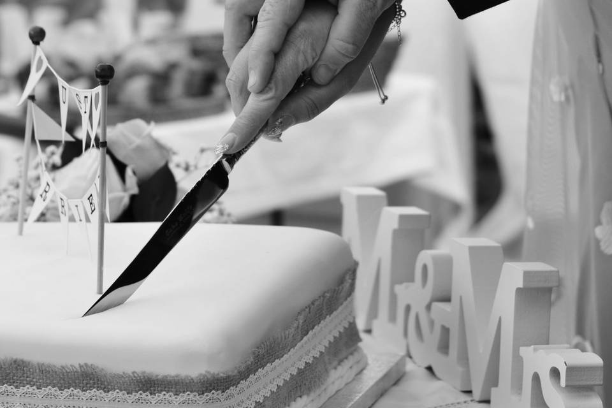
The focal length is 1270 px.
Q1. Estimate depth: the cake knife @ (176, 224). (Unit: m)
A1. Approx. 0.755 m

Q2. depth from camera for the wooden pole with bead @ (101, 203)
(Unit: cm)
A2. Approx. 78.5 cm

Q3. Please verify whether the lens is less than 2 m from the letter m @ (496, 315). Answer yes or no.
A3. Yes

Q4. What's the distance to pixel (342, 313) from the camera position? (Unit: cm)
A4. Approx. 90.0 cm

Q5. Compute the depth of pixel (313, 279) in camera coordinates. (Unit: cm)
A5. Approx. 84.7 cm

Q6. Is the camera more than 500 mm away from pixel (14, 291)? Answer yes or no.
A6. Yes

